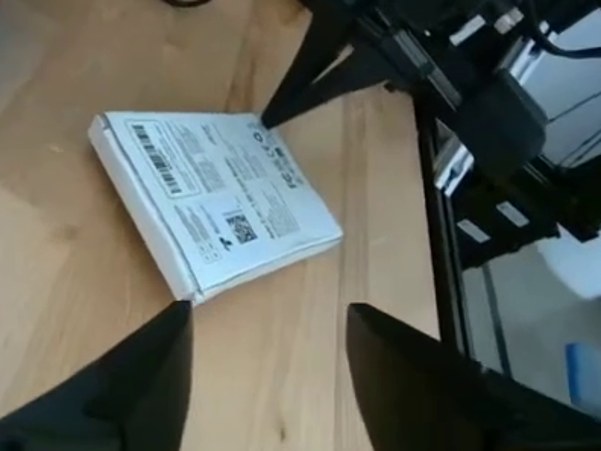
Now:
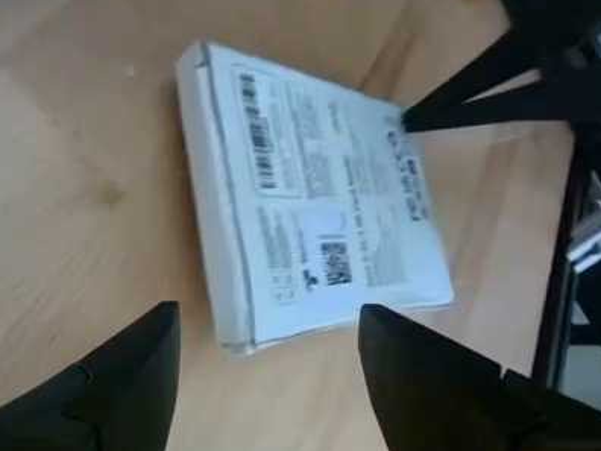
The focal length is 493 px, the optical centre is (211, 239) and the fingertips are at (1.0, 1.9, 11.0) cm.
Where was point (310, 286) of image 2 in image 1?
[227, 246]
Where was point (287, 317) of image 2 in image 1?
[217, 270]
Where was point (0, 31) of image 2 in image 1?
out of view
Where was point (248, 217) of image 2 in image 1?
[169, 214]
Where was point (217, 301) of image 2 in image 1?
[167, 273]
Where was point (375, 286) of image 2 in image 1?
[276, 237]
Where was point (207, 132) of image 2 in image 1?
[123, 169]
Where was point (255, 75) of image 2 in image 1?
[143, 123]
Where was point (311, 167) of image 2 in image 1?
[203, 172]
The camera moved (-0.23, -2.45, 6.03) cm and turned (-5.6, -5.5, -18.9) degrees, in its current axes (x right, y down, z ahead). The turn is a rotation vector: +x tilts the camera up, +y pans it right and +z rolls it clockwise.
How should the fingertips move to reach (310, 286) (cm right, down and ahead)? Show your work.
Same point in image 1: (227, 246)
Lens distortion: small
With the camera's turn undone = (227, 246) rotated by (5.6, 5.5, 18.9) degrees = (279, 211)
Shift in y = 211 - 286 = -75 px
Pixels from centre = 211 - 239 = -28 px
Depth = (focal length * move down - pixels from centre * move ahead) / shift = (493 * (-2.45) - (-28) * 6.03) / (-75) = (-1207.85 - (-168.84)) / (-75) = -1039.01 / (-75) = 13.9 cm
Right of the camera = (x - centre x) * depth / focal length = (310 - 211) * 13.9 / 493 = 2.8 cm
Down from the camera = (y - centre y) * depth / focal length = (286 - 239) * 13.9 / 493 = 1.3 cm
From the fingertips = (right, down, depth) - fingertips = (2.8, 1.3, 13.9) - (1.0, 1.9, 11.0) = (1.8, -0.6, 2.9) cm
Between the fingers? no
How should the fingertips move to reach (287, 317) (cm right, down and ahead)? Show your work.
Same point in image 1: (217, 270)
Lens distortion: small
With the camera's turn undone = (217, 270) rotated by (5.6, 5.5, 18.9) degrees = (261, 231)
Shift in y = 231 - 317 = -86 px
Pixels from centre = 231 - 239 = -8 px
Depth = (focal length * move down - pixels from centre * move ahead) / shift = (493 * (-2.45) - (-8) * 6.03) / (-86) = (-1207.85 - (-48.24)) / (-86) = -1159.61 / (-86) = 13.5 cm
Right of the camera = (x - centre x) * depth / focal length = (287 - 211) * 13.5 / 493 = 2.1 cm
Down from the camera = (y - centre y) * depth / focal length = (317 - 239) * 13.5 / 493 = 2.1 cm
From the fingertips = (right, down, depth) - fingertips = (2.1, 2.1, 13.5) - (1.0, 1.9, 11.0) = (1.1, 0.2, 2.5) cm
Between the fingers? no
